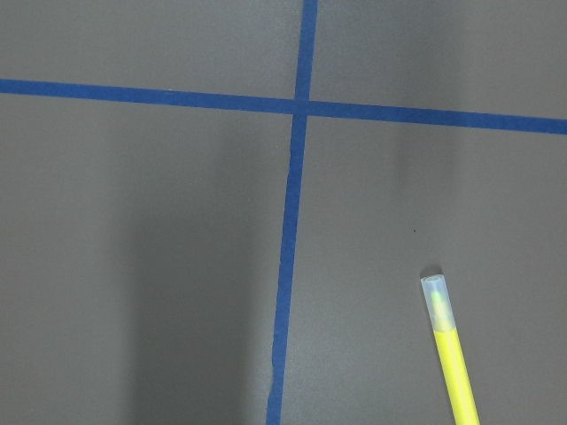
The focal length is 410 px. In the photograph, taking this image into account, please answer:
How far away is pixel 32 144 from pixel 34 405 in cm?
19.6

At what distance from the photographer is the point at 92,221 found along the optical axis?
0.976 ft

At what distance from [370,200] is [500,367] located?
0.494 ft

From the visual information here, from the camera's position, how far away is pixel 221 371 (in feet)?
0.979

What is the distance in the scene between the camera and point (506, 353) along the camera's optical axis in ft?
0.945

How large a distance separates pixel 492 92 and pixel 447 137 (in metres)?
0.042

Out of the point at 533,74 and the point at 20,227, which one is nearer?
the point at 533,74

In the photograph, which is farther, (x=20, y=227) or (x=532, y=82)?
(x=20, y=227)

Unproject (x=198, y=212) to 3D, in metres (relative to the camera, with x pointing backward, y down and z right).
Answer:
(-0.293, 0.001, -0.061)

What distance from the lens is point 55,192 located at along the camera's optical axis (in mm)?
298

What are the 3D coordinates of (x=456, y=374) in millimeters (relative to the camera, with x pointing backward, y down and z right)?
(-282, 113, 120)

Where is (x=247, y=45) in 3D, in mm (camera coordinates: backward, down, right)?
(-285, -116, -25)

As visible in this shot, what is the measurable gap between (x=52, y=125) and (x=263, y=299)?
19.8cm

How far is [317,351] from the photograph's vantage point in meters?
0.294

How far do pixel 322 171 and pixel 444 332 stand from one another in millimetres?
140

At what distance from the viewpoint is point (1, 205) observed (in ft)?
0.984

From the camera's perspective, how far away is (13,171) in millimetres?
298

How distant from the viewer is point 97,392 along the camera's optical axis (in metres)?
0.304

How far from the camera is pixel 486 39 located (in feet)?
0.910

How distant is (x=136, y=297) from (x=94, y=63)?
0.563 feet
